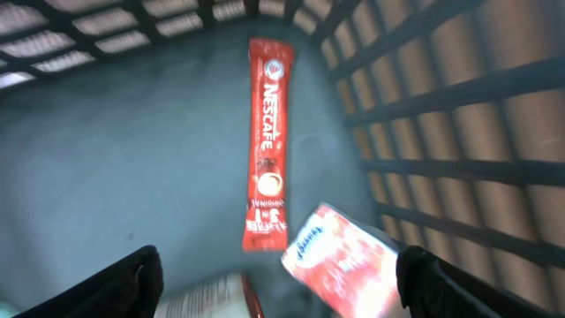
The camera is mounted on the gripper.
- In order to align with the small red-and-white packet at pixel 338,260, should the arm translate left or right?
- Right.
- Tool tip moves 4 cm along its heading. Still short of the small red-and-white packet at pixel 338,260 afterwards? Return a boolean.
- True
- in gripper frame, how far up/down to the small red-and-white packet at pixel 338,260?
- 7.2 cm down.
